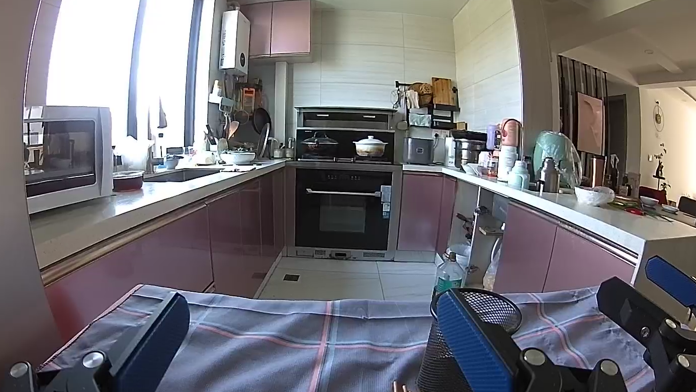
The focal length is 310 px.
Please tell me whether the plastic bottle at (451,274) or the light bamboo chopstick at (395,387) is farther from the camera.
The plastic bottle is further.

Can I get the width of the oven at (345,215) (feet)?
Approximately 2.8 feet.

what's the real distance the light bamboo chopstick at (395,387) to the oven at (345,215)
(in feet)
roughly 7.1 feet

